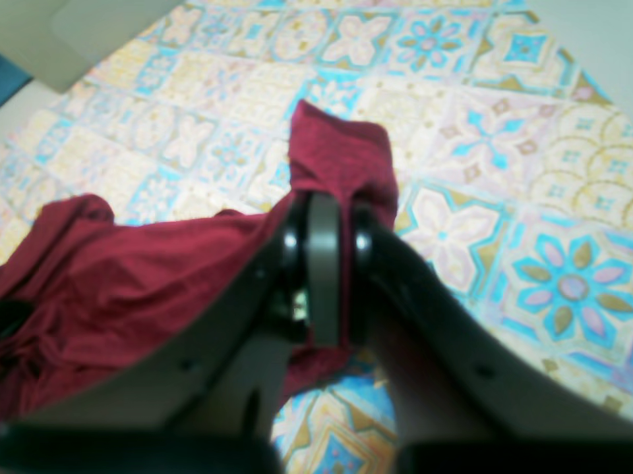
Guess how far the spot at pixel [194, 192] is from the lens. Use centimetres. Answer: 43 cm
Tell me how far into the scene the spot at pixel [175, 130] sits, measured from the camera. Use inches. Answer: 20 in
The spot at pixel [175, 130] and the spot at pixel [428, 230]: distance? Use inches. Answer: 15 in
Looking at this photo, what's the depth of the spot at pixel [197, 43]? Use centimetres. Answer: 57 cm
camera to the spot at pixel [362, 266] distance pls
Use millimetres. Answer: 90 mm
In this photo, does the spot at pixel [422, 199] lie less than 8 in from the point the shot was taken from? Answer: No
